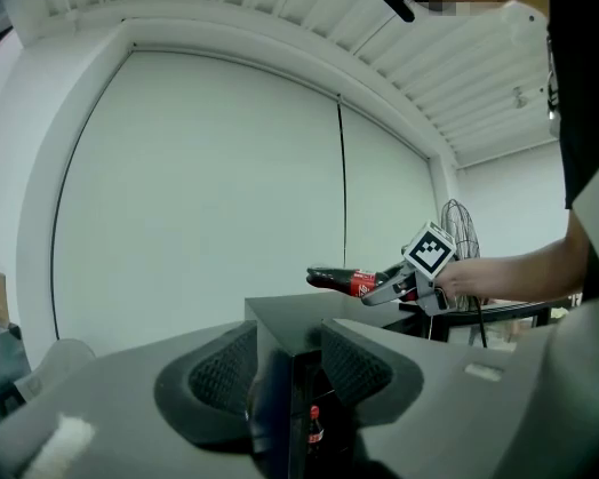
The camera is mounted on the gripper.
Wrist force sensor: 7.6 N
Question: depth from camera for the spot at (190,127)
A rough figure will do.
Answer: 0.73 m

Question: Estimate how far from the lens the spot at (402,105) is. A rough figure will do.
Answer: 1.42 m

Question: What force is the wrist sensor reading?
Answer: The wrist sensor is reading 7.6 N.

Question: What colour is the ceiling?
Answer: White

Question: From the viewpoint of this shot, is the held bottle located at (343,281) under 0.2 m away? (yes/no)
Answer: no

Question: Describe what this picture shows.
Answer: A gripper's view of a white-walled room where a person's arm is working a second gripper with a square black-and-white marker, which holds a dark bottle with a red label near a dark box-like object.

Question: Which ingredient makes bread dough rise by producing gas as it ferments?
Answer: Yeast

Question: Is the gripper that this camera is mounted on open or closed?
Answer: The gripper is open.

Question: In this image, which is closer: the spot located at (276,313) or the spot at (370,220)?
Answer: the spot located at (276,313)

